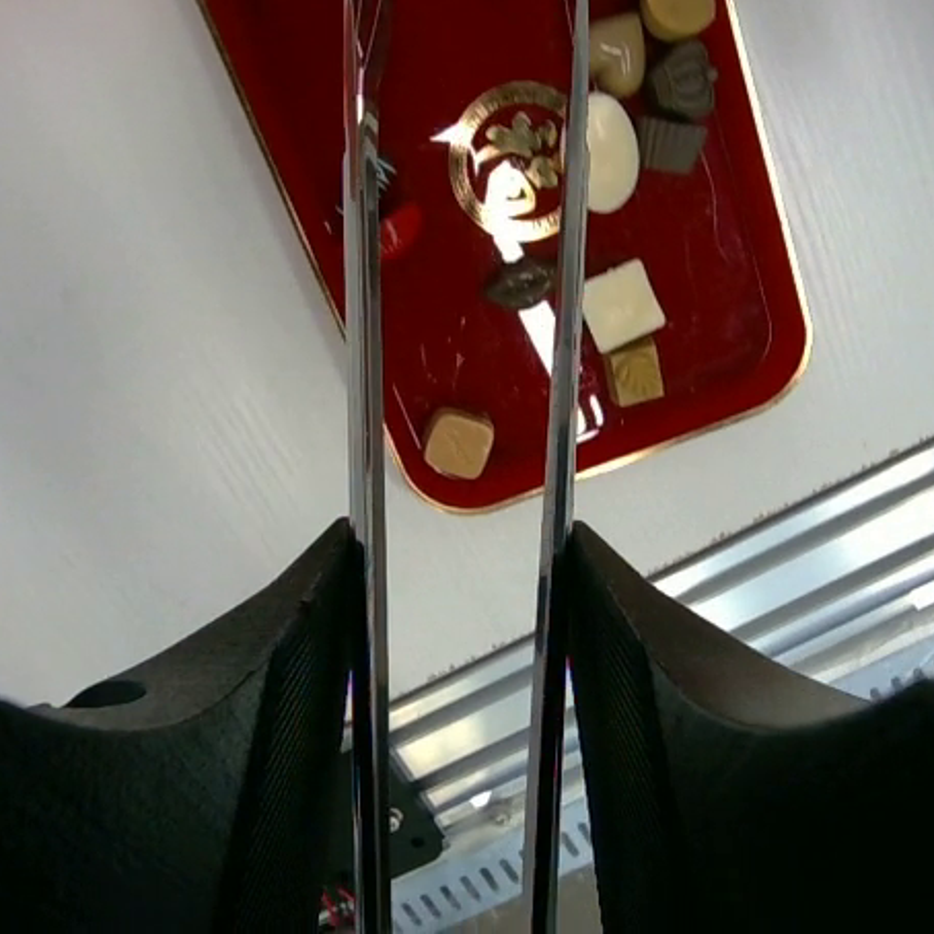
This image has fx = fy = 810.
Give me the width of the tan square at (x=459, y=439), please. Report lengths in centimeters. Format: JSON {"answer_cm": 2.6}
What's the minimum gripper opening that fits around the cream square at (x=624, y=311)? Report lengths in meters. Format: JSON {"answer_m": 0.027}
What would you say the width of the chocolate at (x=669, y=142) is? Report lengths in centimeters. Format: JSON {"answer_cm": 2.1}
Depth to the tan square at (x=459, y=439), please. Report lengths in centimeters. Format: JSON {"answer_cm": 31.9}
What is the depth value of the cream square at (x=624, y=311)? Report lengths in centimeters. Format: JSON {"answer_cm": 30.0}
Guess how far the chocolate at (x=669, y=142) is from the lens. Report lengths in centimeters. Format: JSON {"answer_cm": 28.4}
